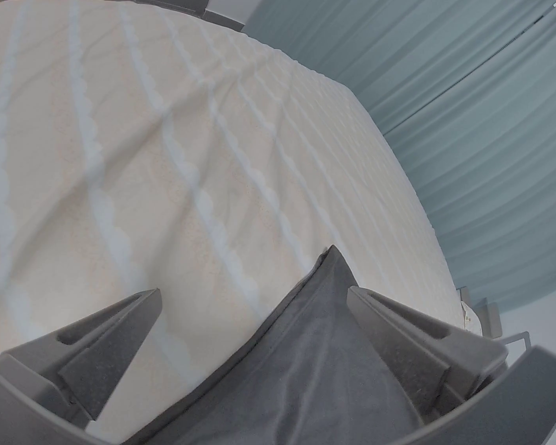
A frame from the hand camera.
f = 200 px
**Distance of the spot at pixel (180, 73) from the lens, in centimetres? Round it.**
20 cm.

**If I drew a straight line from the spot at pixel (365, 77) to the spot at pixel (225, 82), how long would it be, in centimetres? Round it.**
133 cm.

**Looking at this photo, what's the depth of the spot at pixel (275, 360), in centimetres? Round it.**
16 cm.

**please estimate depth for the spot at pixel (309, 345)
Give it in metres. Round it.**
0.18 m.

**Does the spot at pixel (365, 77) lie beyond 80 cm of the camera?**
Yes.

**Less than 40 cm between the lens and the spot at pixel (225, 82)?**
Yes.

